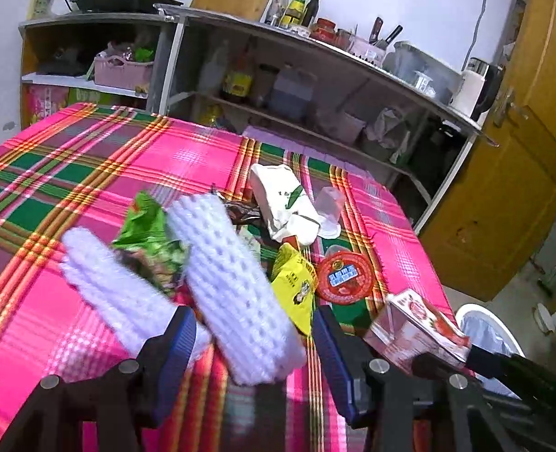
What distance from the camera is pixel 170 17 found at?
1.972 ft

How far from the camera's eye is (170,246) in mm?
138

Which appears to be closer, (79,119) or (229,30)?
(79,119)

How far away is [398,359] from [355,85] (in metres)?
1.22

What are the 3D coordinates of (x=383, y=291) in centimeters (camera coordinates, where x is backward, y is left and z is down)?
(-25.0, -10.1, 6.1)

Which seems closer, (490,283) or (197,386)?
(197,386)

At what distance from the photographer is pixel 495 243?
1106 millimetres

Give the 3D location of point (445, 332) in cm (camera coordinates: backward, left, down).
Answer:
(-16.4, -12.1, 7.4)

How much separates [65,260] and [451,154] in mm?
1361

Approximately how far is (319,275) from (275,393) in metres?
0.10

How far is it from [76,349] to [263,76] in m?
1.12

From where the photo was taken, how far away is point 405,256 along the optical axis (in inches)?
12.54

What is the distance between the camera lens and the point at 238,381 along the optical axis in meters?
0.13

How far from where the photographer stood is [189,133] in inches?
15.06

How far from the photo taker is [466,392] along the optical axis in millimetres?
59

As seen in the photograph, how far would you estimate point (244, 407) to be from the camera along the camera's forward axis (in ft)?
0.43

